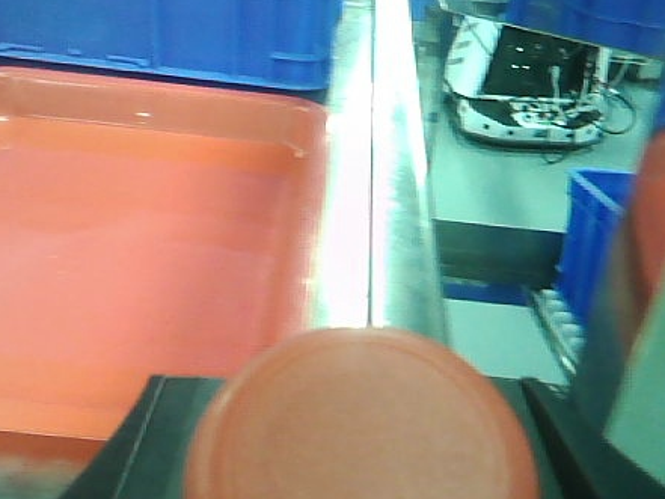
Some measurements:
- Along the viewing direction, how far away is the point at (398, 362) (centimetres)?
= 8.9
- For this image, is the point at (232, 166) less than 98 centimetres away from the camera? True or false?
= True.
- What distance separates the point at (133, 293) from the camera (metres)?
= 0.367
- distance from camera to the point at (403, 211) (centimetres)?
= 41.8
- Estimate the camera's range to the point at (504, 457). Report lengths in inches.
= 3.2
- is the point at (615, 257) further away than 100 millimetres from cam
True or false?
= True.
